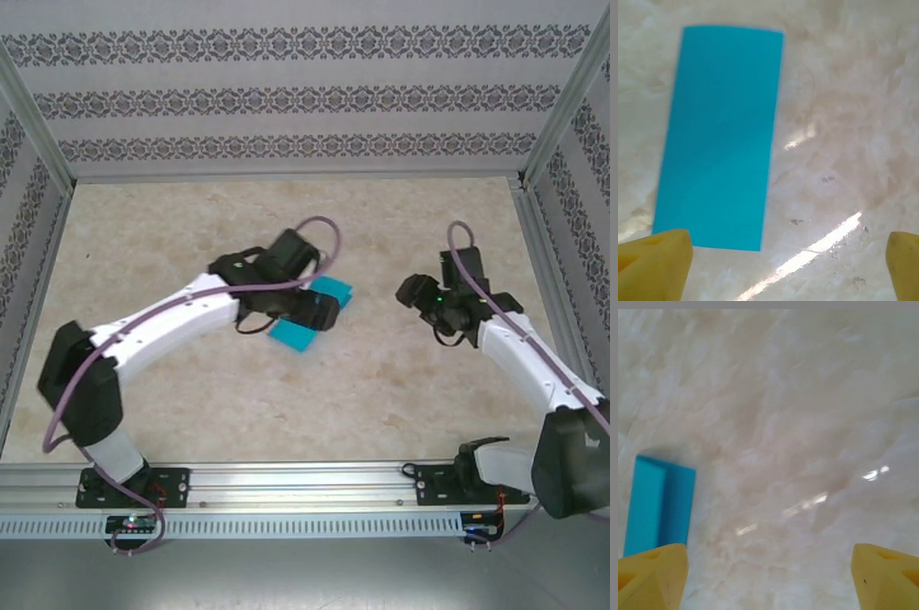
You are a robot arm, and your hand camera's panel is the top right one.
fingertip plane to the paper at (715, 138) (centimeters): 14
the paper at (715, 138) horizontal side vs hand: left
